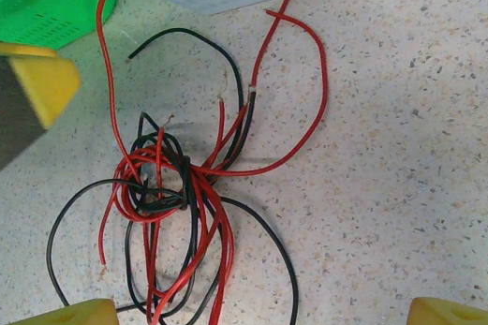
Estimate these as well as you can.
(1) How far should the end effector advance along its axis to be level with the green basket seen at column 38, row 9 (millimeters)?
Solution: 287 millimeters
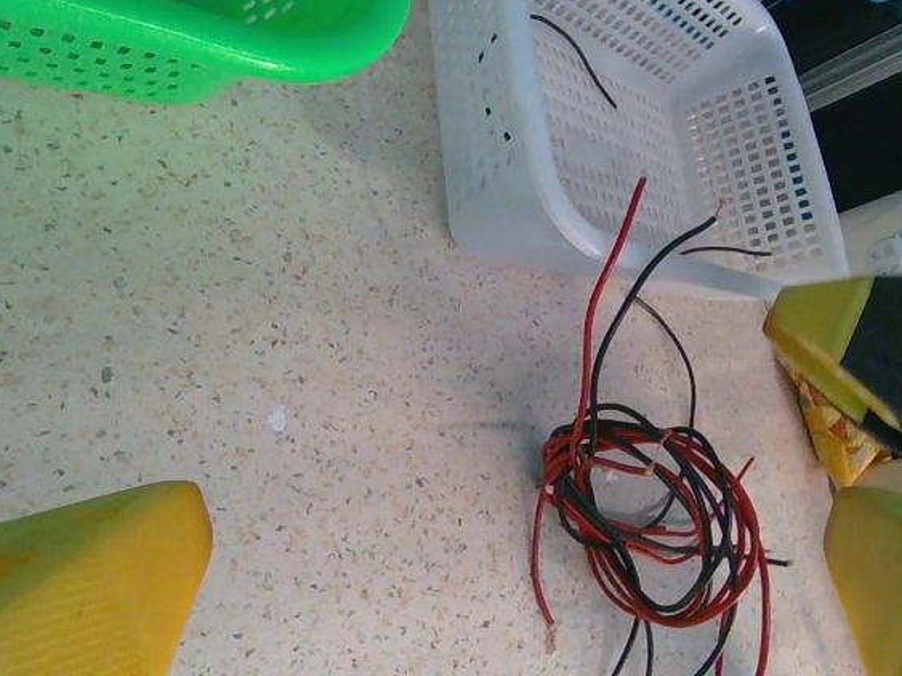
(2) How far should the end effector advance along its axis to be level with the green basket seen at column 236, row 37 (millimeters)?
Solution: 116 millimeters
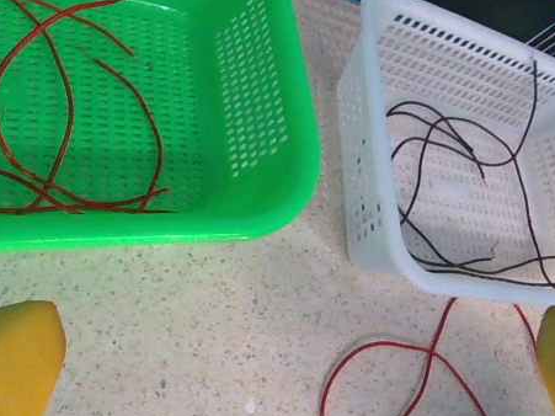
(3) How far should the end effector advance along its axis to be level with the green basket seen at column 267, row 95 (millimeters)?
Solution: 263 millimeters
